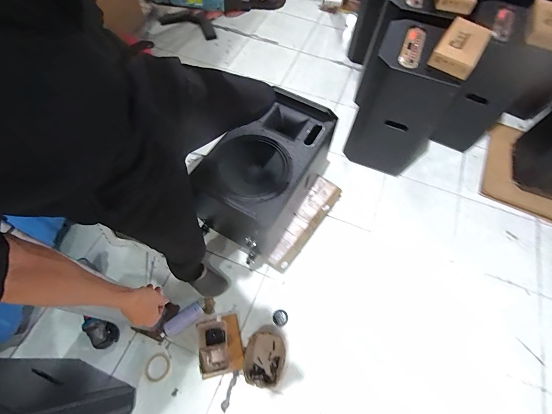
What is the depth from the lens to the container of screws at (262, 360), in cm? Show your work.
Edges: (264, 325), (264, 388)
Real span across the line of sight ≈ 24.9 cm
Span in the image = 388 - 325 = 63 px
Focal length ≈ 290 px
Distance = focal length · real span / span in the image = 290 · 24.9 / 63 = 114.6 cm
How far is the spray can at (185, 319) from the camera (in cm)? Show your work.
Edges: (161, 334), (202, 306)
Real span across the line of sight ≈ 20.4 cm
Span in the image = √((202 - 161)² + (334 - 306)²) = 50 px
Distance = focal length · real span / span in the image = 290 · 20.4 / 50 = 118.3 cm
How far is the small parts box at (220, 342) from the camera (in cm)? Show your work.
Edges: (220, 315), (220, 375)
Real span across the line of sight ≈ 23.8 cm
Span in the image = 375 - 315 = 60 px
Distance = focal length · real span / span in the image = 290 · 23.8 / 60 = 115.0 cm
